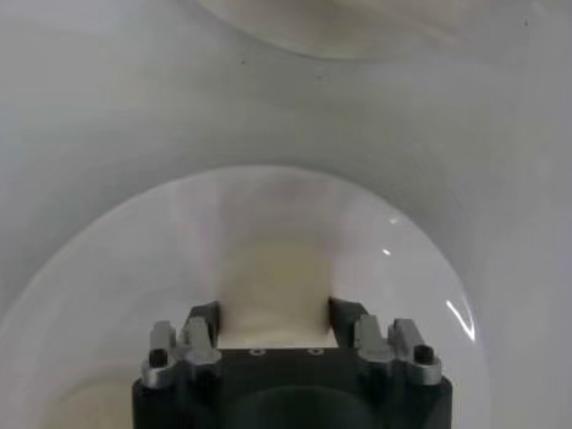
Is the spot at (26, 390) farther from the camera than the spot at (560, 108), or is it the other way around?
A) the spot at (26, 390)
B) the spot at (560, 108)
B) the spot at (560, 108)
Check whether the distance from the camera to the spot at (82, 203) exceeds 350 mm.
A) No
B) Yes
A) No
Tell me if the spot at (39, 335) is farther away than the spot at (386, 317).
A) No
B) Yes
A) No
